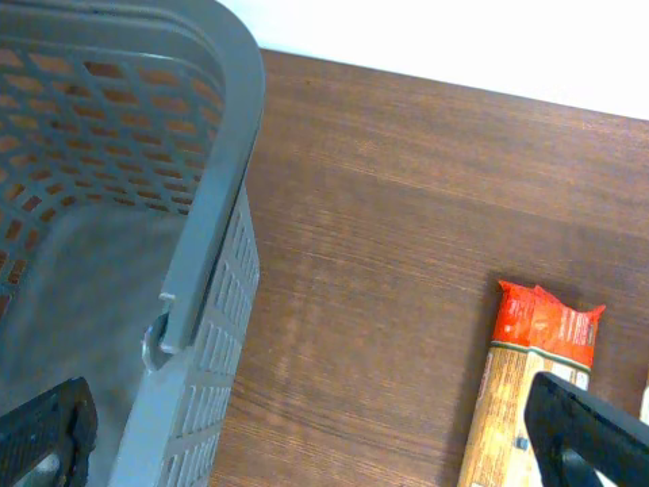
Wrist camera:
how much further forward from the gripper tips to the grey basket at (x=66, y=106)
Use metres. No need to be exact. 0.25 m more.
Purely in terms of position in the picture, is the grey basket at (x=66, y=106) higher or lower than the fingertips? In the picture, the grey basket at (x=66, y=106) appears higher than the fingertips.
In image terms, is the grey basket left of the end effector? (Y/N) Y
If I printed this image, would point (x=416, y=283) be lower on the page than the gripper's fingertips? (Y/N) N.
